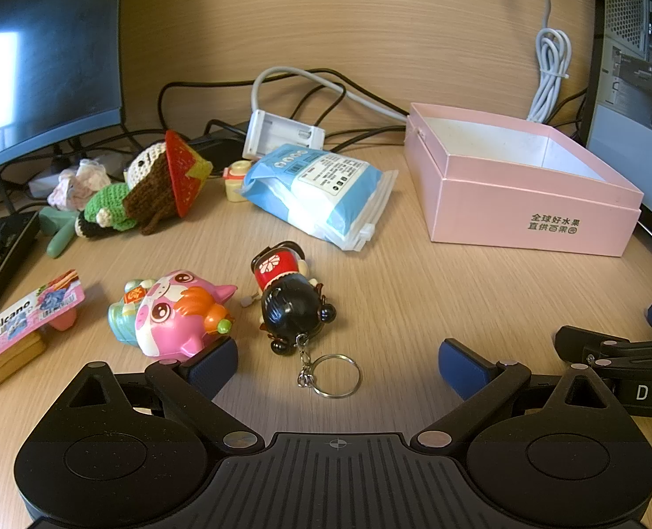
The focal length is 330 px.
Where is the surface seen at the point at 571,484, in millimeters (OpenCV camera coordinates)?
(44, 40, 37)

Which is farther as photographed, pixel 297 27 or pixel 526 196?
pixel 297 27

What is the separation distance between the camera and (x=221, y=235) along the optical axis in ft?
0.804

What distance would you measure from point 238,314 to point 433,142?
186mm

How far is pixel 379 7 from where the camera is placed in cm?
29.4

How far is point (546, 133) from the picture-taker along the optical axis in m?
0.325

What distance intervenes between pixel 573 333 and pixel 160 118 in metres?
0.465

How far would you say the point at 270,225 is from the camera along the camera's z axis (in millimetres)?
255

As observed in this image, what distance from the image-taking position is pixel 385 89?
1.177 feet

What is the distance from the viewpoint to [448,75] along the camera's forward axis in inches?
13.56

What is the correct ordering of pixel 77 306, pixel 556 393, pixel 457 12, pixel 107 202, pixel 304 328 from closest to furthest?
pixel 556 393 < pixel 304 328 < pixel 77 306 < pixel 107 202 < pixel 457 12

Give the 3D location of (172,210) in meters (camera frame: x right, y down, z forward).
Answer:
(-0.120, -0.043, 0.237)

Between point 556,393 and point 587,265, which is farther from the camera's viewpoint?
point 587,265

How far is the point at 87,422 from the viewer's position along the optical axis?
55mm

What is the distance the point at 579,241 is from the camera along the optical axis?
0.213m

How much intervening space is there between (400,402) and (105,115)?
1.041 ft

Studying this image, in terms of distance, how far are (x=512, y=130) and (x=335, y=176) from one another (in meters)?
0.263

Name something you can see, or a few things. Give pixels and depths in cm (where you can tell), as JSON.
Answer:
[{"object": "blue tissue pack", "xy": [318, 189], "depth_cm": 21.6}, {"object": "white charger", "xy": [283, 134], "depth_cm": 30.0}, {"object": "Volcano card", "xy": [27, 315]}, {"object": "pink pig toy", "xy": [177, 315], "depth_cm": 12.4}, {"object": "open pink box", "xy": [525, 194], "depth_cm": 19.5}, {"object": "crocheted doll", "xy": [155, 189], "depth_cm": 21.5}]
